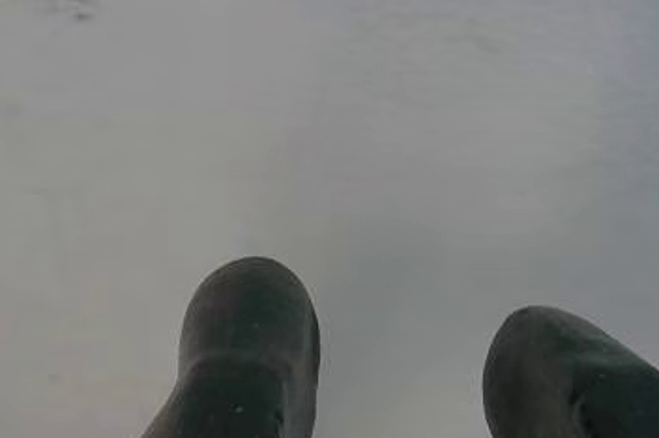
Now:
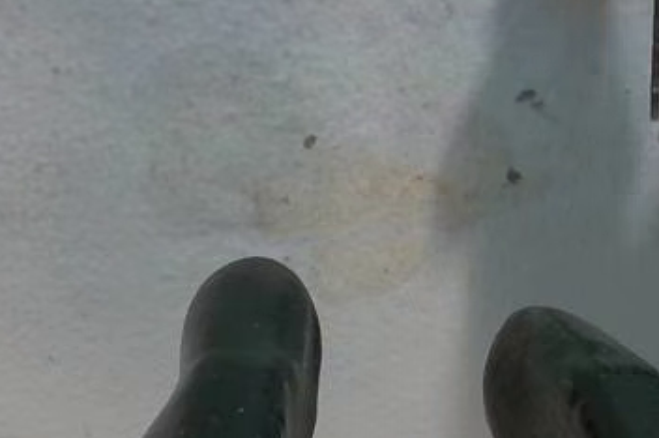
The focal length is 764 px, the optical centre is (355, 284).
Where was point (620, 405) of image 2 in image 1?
on the gripper
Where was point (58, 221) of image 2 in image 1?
out of view
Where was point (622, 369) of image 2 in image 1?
on the gripper
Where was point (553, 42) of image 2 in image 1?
out of view
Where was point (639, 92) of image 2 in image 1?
out of view
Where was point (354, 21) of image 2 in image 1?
out of view
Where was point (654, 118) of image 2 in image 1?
out of view
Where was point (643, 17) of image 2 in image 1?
out of view
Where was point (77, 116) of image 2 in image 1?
out of view
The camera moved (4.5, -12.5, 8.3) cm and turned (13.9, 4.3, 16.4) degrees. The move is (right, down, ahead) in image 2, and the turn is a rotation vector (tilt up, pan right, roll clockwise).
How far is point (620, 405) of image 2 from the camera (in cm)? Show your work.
Match in image 1: it moves with the camera, so can't triangulate
Depth by eye ≈ 7.1 cm
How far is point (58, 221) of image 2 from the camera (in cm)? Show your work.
Match in image 1: out of view, so can't triangulate
Depth by eye ≈ 23.0 cm
